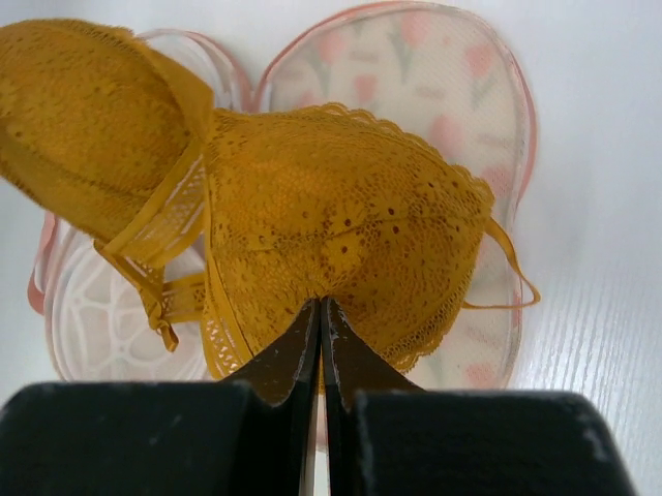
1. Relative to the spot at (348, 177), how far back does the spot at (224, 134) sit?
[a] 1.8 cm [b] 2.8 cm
[b] 2.8 cm
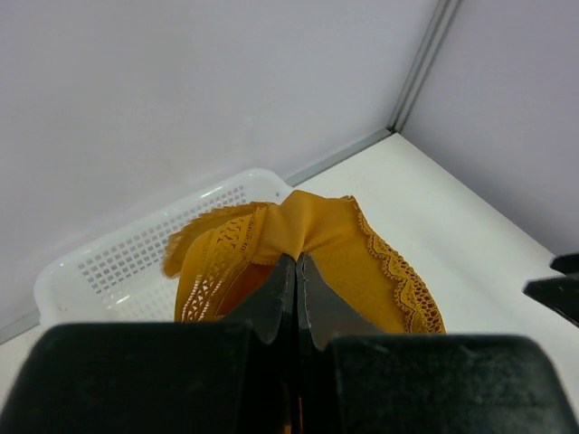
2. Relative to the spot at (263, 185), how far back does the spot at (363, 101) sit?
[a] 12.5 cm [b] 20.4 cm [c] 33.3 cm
[a] 12.5 cm
